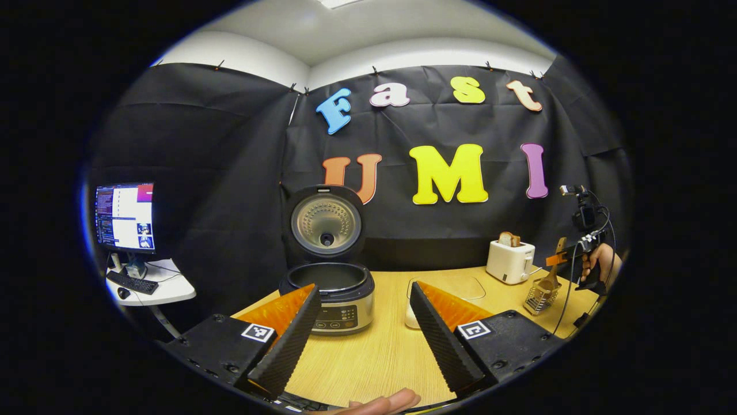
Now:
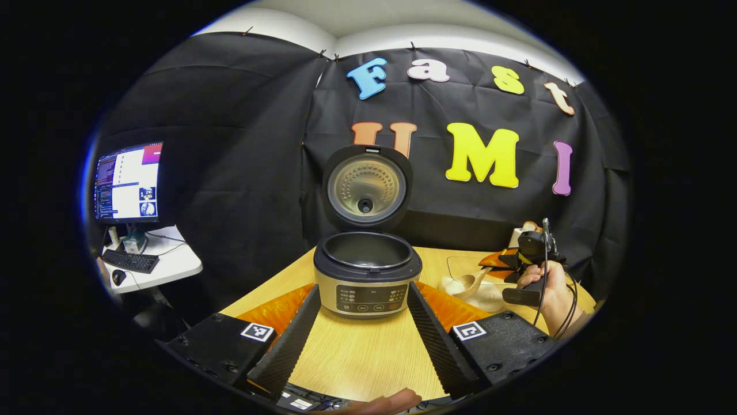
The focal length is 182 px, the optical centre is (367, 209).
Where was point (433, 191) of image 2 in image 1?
[403, 218]
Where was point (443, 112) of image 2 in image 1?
[404, 137]
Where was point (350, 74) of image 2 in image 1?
[318, 108]
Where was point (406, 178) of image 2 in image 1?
[359, 211]
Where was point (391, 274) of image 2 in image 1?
[341, 296]
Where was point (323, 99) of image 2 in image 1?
[296, 136]
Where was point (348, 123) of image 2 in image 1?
[319, 160]
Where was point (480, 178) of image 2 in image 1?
[447, 199]
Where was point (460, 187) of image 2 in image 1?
[428, 210]
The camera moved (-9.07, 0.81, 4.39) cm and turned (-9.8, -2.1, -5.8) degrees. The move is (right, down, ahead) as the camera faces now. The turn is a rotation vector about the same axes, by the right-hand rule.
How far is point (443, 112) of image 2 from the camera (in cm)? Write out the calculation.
In image 1: (404, 137)
Lens distortion: too large to triangulate
Depth ≈ 64.7 cm
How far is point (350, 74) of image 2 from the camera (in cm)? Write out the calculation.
In image 1: (318, 108)
Lens distortion: too large to triangulate
Depth ≈ 80.1 cm
